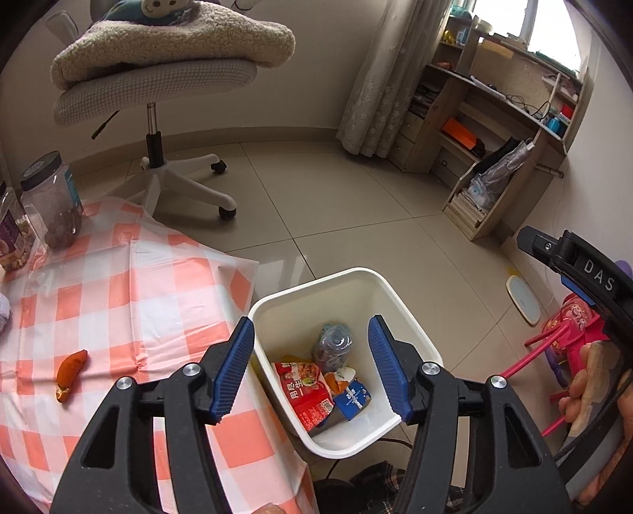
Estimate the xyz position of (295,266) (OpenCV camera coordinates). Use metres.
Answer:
(-0.045, 0.013, 0.695)

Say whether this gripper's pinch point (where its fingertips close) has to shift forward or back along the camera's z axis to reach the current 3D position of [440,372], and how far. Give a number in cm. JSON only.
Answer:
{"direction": "back", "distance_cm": 6.0}

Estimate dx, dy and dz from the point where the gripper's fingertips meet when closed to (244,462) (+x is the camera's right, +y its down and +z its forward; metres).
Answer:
(-0.067, 0.166, 0.045)

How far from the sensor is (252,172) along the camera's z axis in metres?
0.972

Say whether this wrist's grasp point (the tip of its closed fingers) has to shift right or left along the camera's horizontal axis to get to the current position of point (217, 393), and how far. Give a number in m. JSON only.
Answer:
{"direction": "left", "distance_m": 0.029}

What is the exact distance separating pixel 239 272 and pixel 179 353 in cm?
18.2

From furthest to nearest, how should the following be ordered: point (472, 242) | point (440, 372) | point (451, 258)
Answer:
1. point (472, 242)
2. point (451, 258)
3. point (440, 372)

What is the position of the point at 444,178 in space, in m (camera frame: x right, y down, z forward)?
(0.919, -0.576, 1.436)

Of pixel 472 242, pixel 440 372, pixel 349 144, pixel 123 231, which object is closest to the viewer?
pixel 440 372

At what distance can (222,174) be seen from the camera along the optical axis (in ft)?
3.019

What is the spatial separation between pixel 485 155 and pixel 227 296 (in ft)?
4.964

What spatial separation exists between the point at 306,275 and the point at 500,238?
1.253 m

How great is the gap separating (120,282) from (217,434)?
238 mm

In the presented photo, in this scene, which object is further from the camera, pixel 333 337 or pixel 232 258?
pixel 333 337

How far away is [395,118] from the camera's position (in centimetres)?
110.0

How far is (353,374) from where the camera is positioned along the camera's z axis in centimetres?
43.7

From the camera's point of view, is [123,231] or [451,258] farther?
[451,258]

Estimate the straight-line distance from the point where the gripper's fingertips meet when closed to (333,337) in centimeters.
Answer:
33.7

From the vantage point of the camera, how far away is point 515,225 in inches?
40.66

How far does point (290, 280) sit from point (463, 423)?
66.1cm

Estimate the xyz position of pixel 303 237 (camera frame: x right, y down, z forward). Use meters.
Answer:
(-0.026, -0.078, 0.780)

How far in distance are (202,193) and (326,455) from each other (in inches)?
28.21

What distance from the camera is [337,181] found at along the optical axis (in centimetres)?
106.3

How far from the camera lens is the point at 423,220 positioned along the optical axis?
3.381 ft

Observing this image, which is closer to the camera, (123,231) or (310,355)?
(123,231)

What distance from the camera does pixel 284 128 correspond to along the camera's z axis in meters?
1.194

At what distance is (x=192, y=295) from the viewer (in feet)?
0.939
